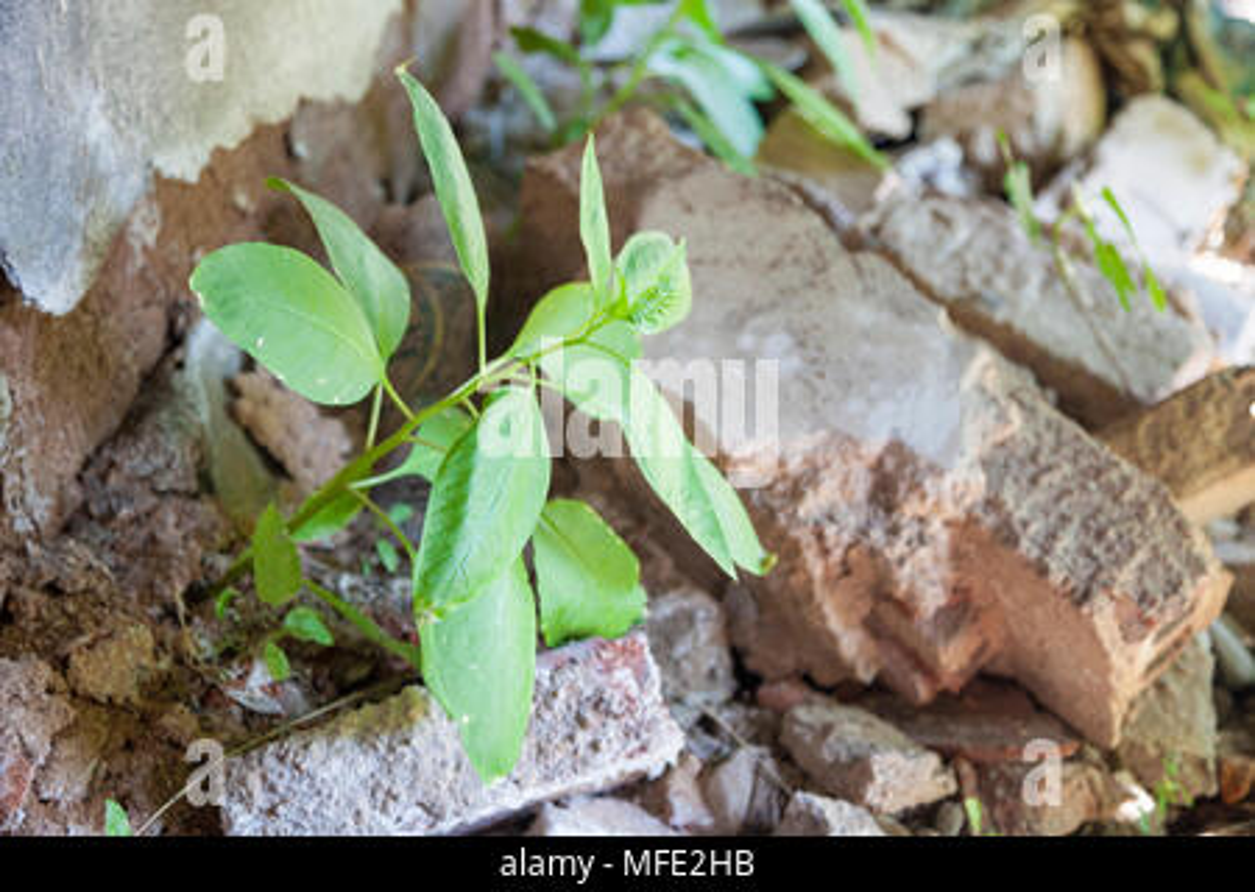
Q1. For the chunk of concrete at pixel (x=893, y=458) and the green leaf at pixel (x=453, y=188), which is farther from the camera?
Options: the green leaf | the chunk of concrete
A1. the chunk of concrete

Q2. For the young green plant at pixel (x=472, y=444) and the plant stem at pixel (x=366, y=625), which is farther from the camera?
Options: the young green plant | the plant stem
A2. the plant stem

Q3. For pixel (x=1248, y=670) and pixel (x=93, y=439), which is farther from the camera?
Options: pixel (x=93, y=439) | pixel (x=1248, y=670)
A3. pixel (x=1248, y=670)

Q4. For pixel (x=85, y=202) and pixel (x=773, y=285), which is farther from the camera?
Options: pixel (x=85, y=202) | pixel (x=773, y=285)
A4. pixel (x=773, y=285)

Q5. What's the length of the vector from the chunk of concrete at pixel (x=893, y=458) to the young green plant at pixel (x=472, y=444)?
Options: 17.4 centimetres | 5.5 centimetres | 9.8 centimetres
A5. 17.4 centimetres

